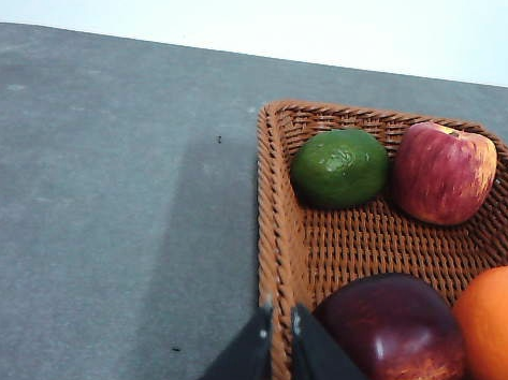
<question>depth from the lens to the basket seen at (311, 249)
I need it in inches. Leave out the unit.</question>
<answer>12.8</answer>
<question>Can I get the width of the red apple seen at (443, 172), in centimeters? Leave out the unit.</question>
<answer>6.7</answer>
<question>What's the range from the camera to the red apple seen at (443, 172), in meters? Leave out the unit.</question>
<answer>0.332</answer>
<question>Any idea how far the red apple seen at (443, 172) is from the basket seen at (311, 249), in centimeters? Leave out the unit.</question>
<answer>10.4</answer>
